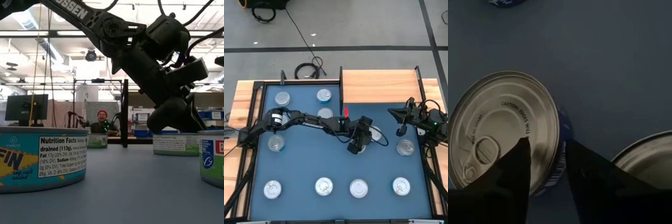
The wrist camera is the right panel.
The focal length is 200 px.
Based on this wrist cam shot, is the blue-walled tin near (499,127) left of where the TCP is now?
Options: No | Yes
Yes
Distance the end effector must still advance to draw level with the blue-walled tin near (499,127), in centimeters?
1.0 centimeters
